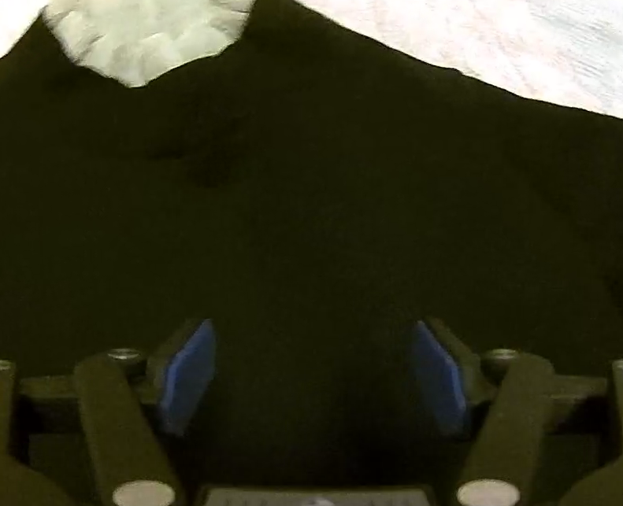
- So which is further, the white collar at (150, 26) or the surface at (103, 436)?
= white collar at (150, 26)
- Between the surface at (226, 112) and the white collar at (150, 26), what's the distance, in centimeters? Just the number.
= 7.1
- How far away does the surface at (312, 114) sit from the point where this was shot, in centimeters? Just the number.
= 27.3
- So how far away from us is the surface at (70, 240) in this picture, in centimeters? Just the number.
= 24.7
